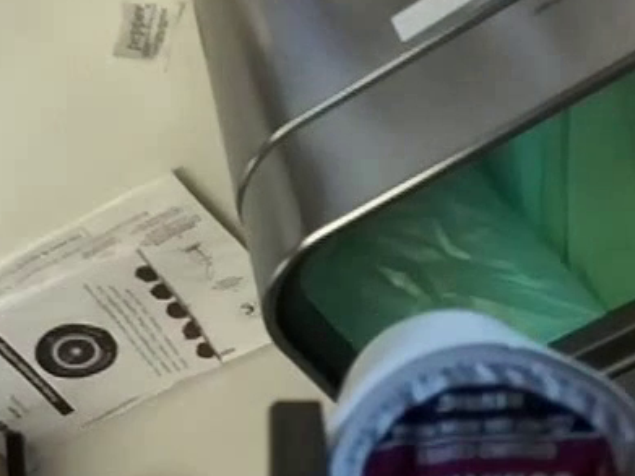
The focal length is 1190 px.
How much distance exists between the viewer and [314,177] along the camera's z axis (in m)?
0.337

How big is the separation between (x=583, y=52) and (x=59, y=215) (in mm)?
326

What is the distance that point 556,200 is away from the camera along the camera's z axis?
0.427m

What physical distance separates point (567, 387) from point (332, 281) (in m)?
0.214

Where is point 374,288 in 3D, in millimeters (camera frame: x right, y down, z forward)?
(18, 17, 389)

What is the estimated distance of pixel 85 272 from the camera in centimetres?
59.3

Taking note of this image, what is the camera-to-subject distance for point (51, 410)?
65.8cm

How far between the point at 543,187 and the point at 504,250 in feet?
0.134

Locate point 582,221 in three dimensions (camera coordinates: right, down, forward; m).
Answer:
(0.090, -0.005, 0.417)

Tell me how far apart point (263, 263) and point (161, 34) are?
21.2 centimetres

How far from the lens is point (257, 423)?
0.628m

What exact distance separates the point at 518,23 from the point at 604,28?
0.025 metres

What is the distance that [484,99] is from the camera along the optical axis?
32.2 centimetres

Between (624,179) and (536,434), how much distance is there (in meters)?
0.275

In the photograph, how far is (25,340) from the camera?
61.8 cm

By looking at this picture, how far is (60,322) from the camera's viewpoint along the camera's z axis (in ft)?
2.014

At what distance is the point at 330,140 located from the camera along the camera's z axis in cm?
34.2

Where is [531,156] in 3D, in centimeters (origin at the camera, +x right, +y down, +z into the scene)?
(7.7, -2.9, 44.2)
